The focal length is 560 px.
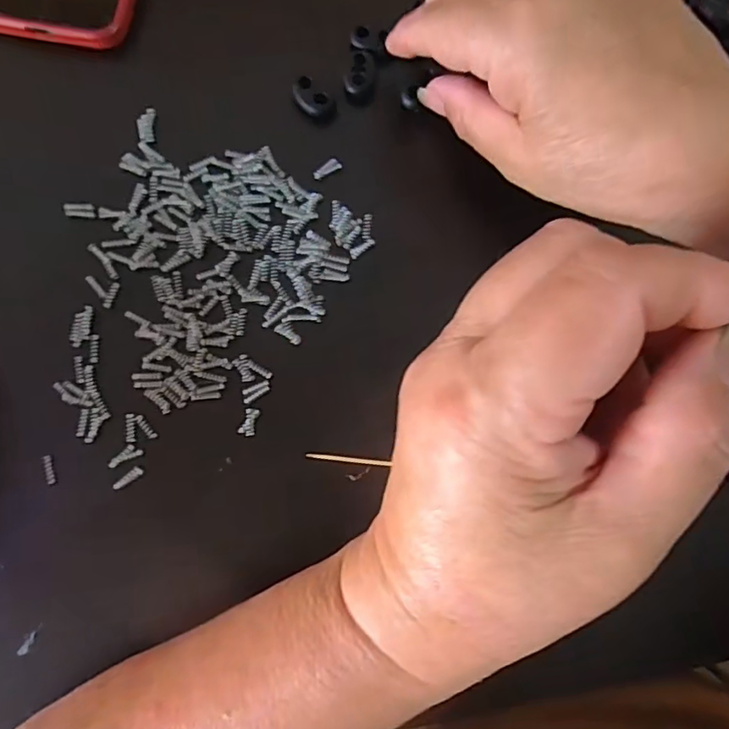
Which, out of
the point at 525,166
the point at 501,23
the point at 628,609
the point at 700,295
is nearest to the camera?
the point at 700,295

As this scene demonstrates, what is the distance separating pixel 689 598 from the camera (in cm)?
29.4

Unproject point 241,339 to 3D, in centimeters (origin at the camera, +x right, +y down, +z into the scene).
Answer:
(-5.1, -1.0, 23.1)

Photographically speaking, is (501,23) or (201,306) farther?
(201,306)

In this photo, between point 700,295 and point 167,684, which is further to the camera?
point 167,684

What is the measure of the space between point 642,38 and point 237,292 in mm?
167

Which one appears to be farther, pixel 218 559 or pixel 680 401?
pixel 218 559

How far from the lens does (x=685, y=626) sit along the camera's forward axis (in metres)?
0.29

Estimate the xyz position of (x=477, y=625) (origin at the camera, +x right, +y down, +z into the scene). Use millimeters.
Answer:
(26, 60, 127)

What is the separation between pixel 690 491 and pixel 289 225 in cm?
18.0

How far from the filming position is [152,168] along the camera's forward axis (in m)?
0.24

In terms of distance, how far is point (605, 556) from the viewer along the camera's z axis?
11.8 cm

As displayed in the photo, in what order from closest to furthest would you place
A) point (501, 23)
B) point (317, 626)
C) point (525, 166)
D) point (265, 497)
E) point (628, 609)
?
1. point (317, 626)
2. point (501, 23)
3. point (525, 166)
4. point (265, 497)
5. point (628, 609)

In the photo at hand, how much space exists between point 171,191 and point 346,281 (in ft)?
0.28

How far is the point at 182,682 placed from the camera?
0.16m

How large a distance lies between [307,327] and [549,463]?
0.460 feet

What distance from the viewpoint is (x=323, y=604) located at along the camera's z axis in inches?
6.05

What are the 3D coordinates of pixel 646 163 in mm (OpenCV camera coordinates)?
(87, -62, 172)

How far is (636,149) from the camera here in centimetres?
17.2

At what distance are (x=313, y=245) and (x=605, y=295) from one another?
0.15m

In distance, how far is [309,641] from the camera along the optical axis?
0.485 feet

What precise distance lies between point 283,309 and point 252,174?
0.06 m

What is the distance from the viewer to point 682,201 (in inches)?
6.86
